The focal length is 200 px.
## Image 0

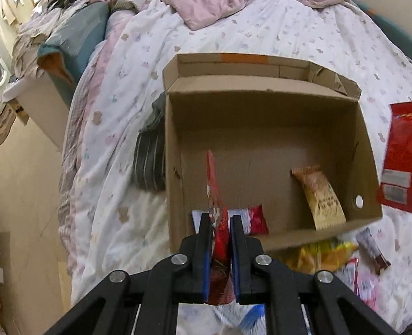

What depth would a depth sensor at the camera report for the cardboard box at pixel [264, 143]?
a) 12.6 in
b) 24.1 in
a)
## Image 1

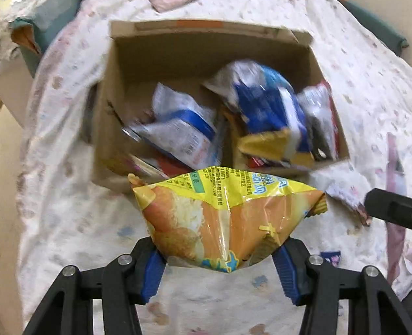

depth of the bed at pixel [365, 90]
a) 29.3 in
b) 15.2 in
b)
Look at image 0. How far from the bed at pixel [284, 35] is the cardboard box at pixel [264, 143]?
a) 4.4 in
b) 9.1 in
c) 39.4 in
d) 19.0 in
d)
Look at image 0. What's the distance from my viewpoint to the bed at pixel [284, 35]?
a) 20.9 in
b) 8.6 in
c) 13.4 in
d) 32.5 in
a)
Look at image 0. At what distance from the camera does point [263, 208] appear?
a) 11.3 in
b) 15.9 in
a)
